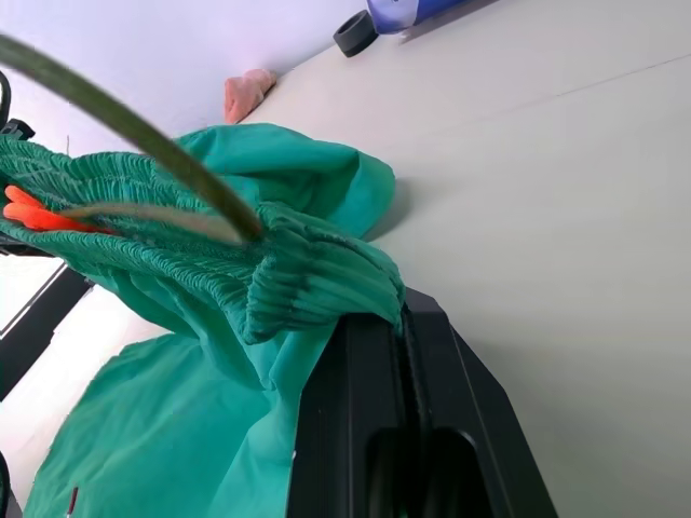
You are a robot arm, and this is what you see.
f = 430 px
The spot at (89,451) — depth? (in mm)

290 millimeters

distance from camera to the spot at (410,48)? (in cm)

48.1 centimeters

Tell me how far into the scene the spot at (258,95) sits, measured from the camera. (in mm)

779 millimeters

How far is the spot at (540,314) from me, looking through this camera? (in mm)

178 millimeters

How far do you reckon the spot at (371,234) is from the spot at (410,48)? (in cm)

30.2 centimeters

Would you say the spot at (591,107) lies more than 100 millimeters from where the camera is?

yes

